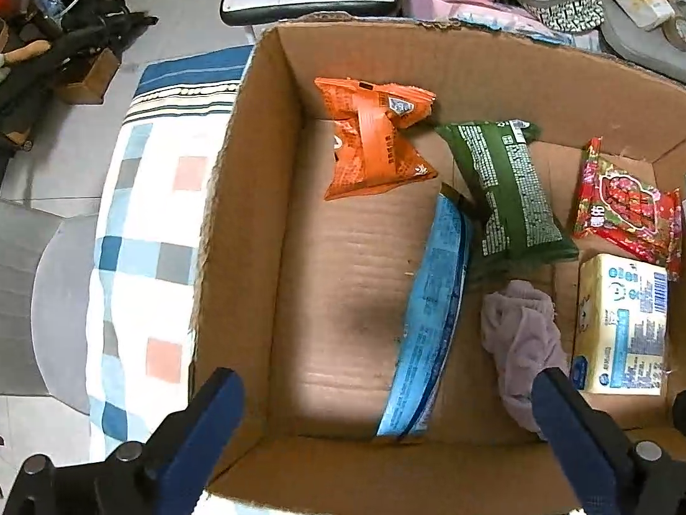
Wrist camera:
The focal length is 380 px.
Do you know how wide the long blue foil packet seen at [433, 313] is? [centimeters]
About 3.3 centimeters.

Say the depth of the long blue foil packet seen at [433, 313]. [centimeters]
About 23.6 centimeters.

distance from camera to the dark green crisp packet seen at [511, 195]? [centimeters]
About 23.2 centimeters.

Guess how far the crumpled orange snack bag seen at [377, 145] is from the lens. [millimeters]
About 222 millimeters.

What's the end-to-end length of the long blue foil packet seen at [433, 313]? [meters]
About 0.160 meters.

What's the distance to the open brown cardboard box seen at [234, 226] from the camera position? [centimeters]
About 18.7 centimeters.

